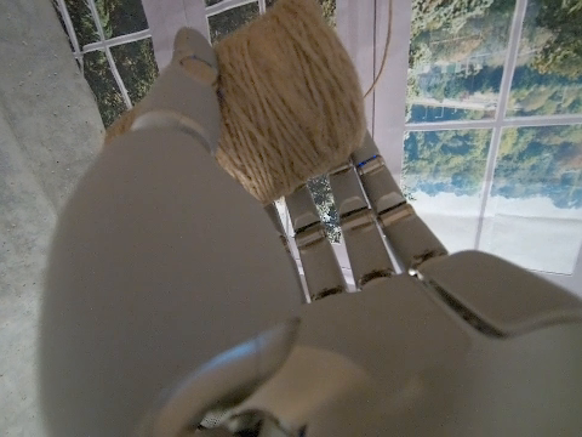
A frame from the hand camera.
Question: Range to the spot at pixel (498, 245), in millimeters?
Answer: 443 millimeters.

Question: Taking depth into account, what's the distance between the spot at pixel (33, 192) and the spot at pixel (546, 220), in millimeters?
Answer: 1059 millimeters.

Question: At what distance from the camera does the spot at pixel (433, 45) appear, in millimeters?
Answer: 370 millimeters.

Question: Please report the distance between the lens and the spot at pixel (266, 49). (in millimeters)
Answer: 102 millimeters.

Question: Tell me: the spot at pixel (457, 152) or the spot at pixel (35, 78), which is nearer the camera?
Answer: The spot at pixel (457, 152).

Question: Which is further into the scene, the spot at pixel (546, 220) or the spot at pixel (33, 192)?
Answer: The spot at pixel (33, 192).

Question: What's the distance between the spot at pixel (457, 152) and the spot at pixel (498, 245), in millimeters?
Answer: 160 millimeters.

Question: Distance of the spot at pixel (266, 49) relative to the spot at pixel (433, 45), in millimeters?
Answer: 367 millimeters.

